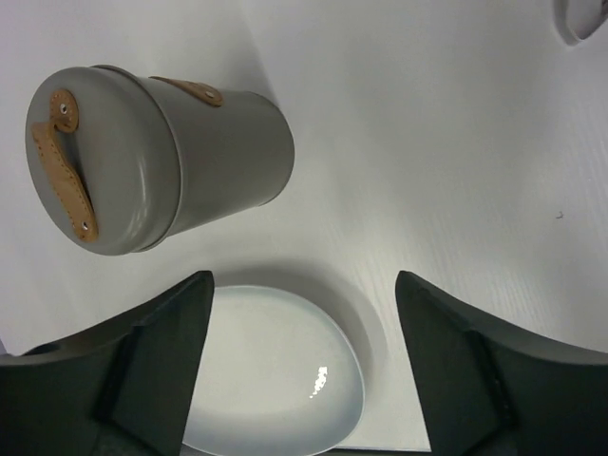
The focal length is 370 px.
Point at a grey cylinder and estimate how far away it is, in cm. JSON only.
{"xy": [167, 161], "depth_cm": 19.6}
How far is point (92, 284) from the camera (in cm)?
49.4
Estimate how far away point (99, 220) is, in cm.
20.6
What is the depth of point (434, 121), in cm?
26.9
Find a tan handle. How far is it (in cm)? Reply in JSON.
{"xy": [66, 182], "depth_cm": 19.9}
